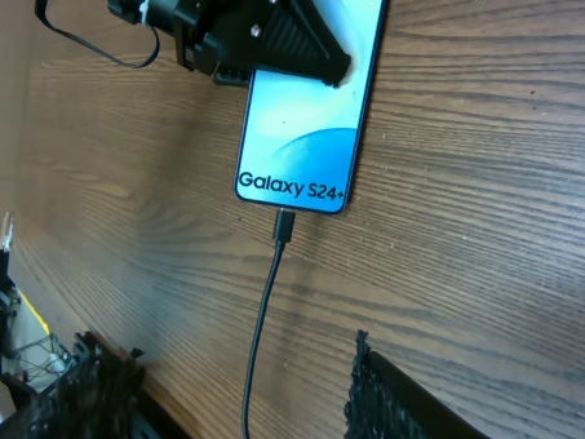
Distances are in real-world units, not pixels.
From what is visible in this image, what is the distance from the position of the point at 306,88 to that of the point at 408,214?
10.8cm

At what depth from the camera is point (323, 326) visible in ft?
0.985

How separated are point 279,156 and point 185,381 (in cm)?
24.6

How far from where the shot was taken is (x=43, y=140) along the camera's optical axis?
68.7cm

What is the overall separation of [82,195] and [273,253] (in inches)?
14.91

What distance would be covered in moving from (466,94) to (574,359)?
0.143 metres

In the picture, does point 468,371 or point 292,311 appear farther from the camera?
point 292,311

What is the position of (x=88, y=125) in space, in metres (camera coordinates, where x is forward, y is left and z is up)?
(0.568, 0.292, 0.134)

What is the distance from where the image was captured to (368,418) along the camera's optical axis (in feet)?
0.292

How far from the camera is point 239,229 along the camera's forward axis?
0.359 metres

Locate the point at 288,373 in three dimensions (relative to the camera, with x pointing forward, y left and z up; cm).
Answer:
(31.8, 0.4, -11.6)

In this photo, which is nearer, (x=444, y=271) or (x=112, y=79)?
(x=444, y=271)

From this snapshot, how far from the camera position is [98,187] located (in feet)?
1.766

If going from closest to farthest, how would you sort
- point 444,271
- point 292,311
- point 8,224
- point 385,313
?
point 444,271 < point 385,313 < point 292,311 < point 8,224

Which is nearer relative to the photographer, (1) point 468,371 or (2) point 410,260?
(1) point 468,371

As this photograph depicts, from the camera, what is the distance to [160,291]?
0.431 meters

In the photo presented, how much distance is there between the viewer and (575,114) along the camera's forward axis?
0.701ft

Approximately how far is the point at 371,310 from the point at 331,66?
0.511 ft

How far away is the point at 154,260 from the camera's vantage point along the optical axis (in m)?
0.441

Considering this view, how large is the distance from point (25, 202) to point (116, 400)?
80.5 centimetres

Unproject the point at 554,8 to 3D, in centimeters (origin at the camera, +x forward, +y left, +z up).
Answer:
(22.1, -12.8, 10.4)

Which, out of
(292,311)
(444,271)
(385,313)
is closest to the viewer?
(444,271)

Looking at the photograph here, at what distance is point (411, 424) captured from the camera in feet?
0.225
